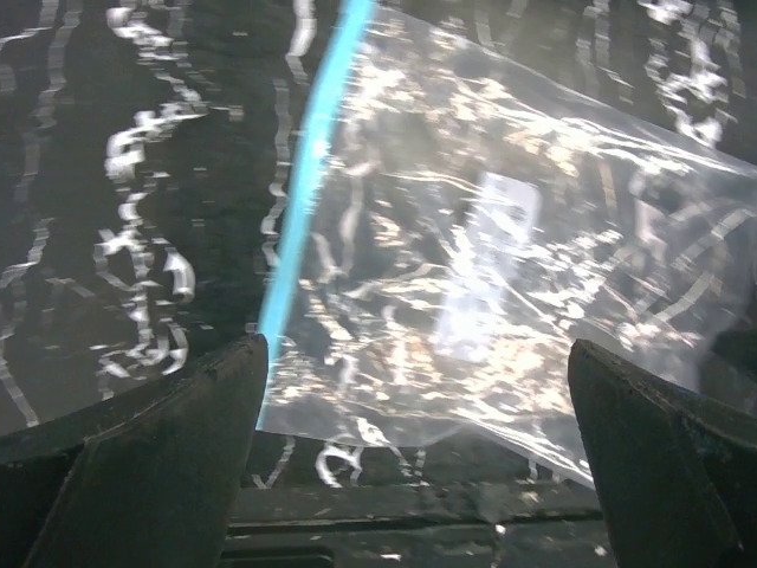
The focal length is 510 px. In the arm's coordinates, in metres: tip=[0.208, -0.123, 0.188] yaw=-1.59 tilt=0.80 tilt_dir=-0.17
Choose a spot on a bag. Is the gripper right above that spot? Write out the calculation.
Bag: at (511, 224)
Where the gripper would land: (378, 294)
Offset right in the picture ≈ 0.084 m
Offset up in the picture ≈ 0.045 m
Picture right, in the arm's axes = (cos(yaw), sin(yaw)) = (cos(-1.59), sin(-1.59)) = (-0.019, -1.000)
Picture up, in the arm's axes = (-sin(yaw), cos(yaw)) = (1.000, -0.019)
Move = offset right * picture right + offset up * picture up = 0.084 * (-0.019, -1.000) + 0.045 * (1.000, -0.019) = (0.043, -0.085) m
New position = tip + move = (0.208, -0.123) + (0.043, -0.085) = (0.251, -0.208) m
Length of the move = sqrt(0.043^2 + (-0.085)^2) = 0.095 m
Lined up (within 0.02 m)? 0.095 >= 0.02, so no
